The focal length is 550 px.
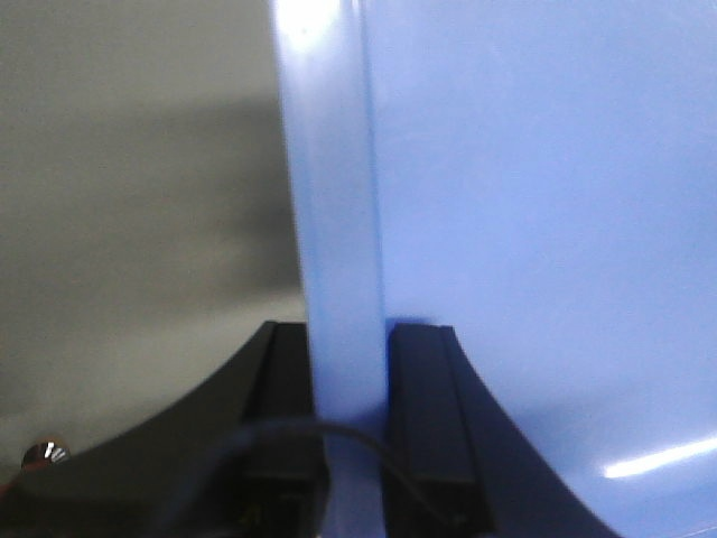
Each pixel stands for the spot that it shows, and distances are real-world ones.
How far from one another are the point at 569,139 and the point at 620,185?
19 millimetres

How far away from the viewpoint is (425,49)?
0.118m

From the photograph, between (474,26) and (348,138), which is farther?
(474,26)

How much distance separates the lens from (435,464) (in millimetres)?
71

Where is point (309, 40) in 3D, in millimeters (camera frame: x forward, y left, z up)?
(73, 5, 27)

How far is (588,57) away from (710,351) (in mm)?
89

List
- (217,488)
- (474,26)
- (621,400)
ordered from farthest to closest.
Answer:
1. (621,400)
2. (474,26)
3. (217,488)

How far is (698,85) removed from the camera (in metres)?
0.133

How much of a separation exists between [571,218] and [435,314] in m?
0.040

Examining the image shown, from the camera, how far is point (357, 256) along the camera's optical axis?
3.29 inches

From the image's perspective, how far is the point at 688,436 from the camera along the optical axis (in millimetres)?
170

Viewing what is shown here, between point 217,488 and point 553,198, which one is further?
point 553,198

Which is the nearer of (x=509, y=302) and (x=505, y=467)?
(x=505, y=467)

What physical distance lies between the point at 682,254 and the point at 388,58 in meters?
0.093

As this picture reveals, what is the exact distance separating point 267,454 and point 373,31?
8.7cm

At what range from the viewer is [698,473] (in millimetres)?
177

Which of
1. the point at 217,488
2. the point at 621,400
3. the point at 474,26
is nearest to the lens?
the point at 217,488

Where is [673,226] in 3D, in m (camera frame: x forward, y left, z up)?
(0.142, -0.084, 0.005)

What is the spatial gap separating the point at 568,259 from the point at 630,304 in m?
0.024

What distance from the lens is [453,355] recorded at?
10.2cm

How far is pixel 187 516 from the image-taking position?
0.061 m

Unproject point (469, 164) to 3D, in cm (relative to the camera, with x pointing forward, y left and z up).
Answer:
(12.2, -2.7, 1.8)

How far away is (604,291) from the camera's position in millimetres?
140
